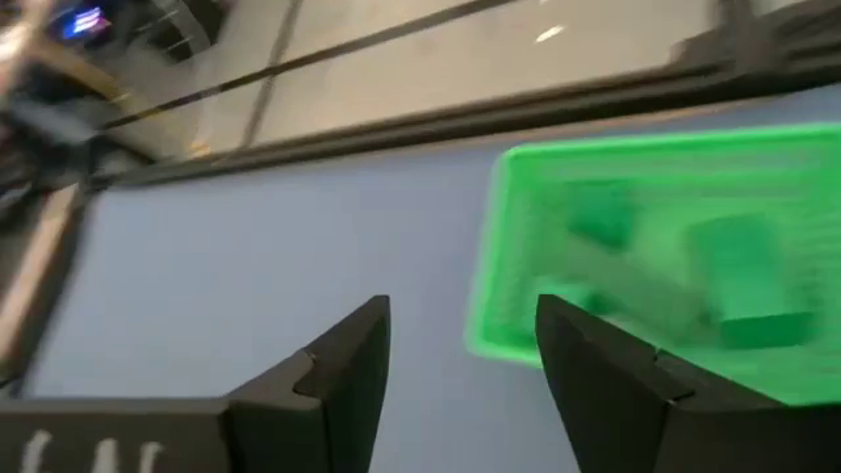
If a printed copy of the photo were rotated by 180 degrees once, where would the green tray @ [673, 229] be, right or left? Left
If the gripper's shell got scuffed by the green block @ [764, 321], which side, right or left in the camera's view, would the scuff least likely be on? Left
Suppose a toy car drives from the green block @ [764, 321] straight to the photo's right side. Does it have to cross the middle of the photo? No
